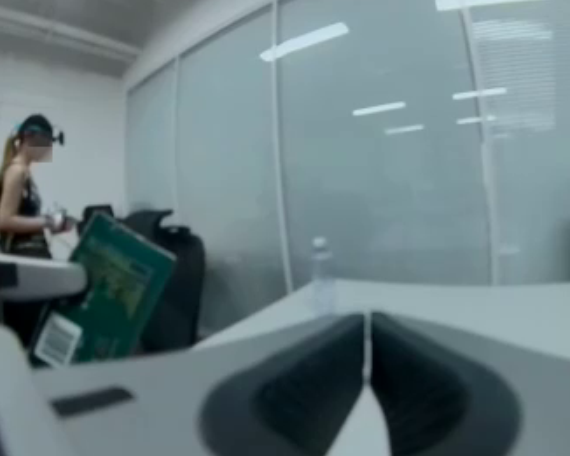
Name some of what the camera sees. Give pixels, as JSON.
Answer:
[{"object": "tissue pack", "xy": [116, 285]}]

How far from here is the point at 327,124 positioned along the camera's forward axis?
4.115 ft

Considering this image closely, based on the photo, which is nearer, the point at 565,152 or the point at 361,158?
the point at 565,152

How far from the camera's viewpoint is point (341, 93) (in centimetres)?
117.8

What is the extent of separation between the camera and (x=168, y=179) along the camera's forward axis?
7.356ft

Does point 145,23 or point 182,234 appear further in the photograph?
point 145,23

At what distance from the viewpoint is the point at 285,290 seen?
1.60m

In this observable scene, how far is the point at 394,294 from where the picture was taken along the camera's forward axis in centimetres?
81.2

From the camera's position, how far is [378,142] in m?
1.10

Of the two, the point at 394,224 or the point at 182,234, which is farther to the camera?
the point at 394,224

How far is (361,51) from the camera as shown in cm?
107.6

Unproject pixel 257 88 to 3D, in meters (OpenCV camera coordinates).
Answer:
(-0.203, -0.846, 1.514)

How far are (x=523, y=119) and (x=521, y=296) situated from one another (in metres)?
0.71

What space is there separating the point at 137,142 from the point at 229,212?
1.62 m

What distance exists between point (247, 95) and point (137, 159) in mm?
1660

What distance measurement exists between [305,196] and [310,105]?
49.1 cm

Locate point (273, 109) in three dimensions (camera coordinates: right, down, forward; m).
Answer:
(-0.091, -0.680, 1.452)

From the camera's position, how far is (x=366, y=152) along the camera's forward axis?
114.7cm
